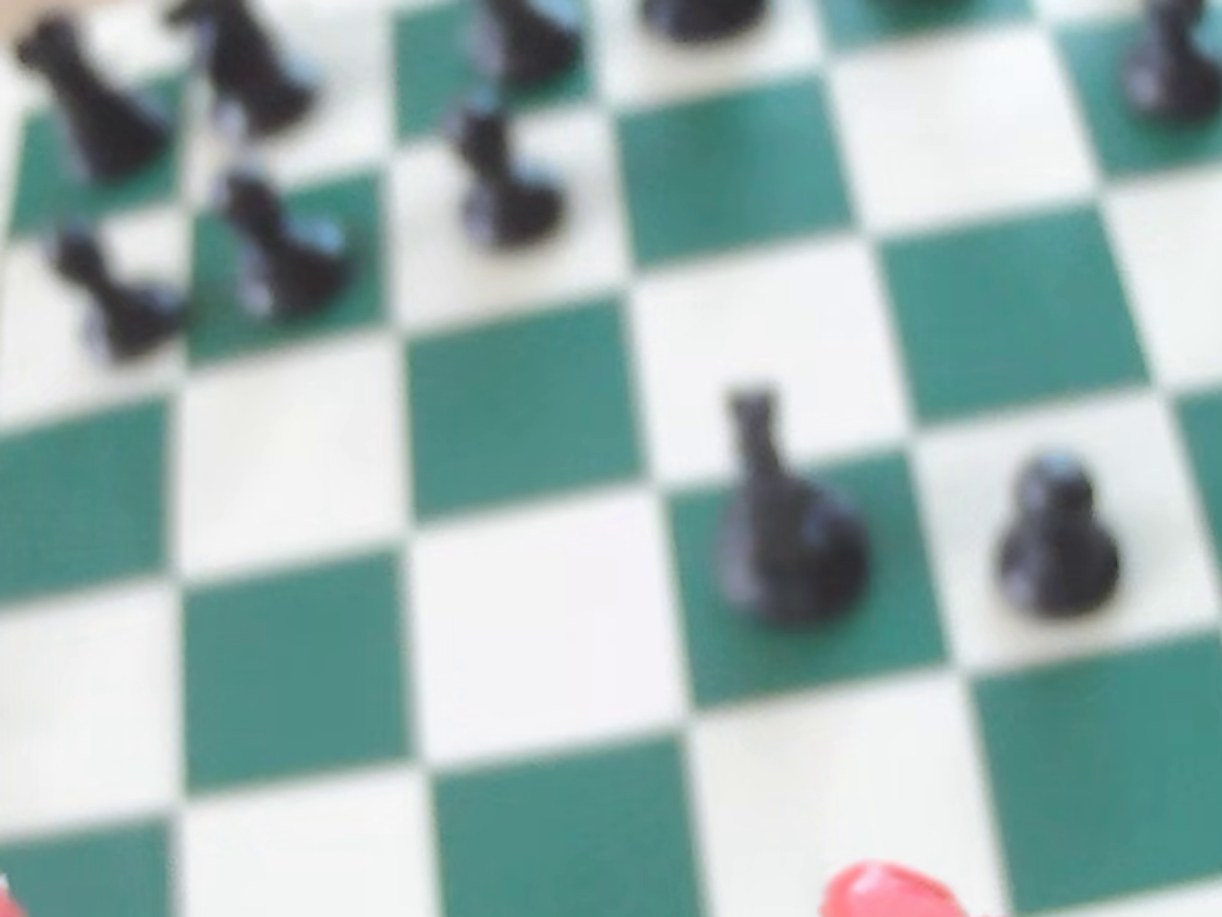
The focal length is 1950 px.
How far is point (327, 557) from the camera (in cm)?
26.3
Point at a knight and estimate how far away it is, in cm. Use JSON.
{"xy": [784, 526], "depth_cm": 24.2}
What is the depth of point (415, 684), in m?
0.254
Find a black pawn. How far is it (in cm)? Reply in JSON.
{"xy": [1056, 537], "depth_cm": 23.7}
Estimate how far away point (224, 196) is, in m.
0.274
